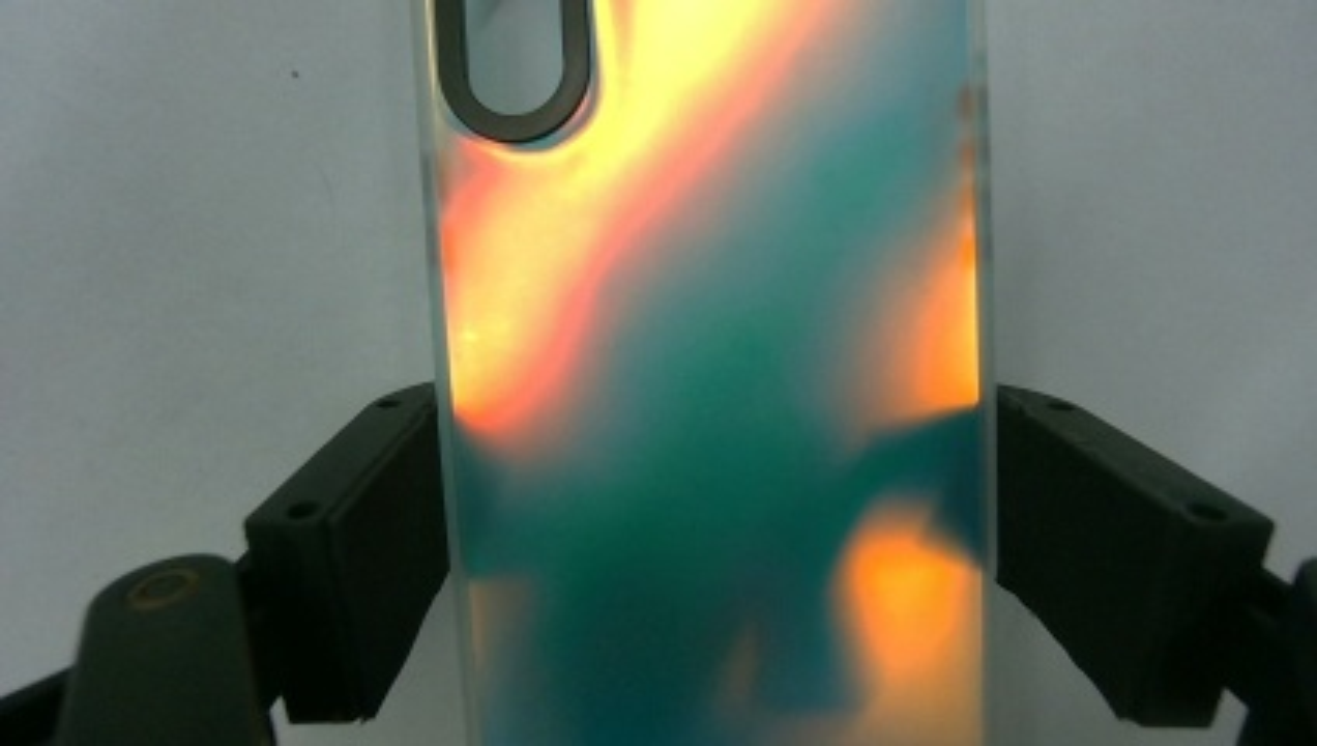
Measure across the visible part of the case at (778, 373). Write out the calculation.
Physical size ≈ 6.8 cm
Endpoints: (439, 373), (989, 373)
Apparent size = 989 − 439 = 550 px
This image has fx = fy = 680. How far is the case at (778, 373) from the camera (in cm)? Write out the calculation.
Depth = focal length × physical size ÷ apparent size = 680 × 6.8 ÷ 550 = 8.4 cm
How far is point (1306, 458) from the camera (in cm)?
10.4
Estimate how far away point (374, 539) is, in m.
0.069
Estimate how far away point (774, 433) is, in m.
0.083
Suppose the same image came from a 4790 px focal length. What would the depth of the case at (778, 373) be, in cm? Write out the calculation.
Depth = focal length × physical size ÷ apparent size = 4790 × 6.8 ÷ 550 = 59.2 cm
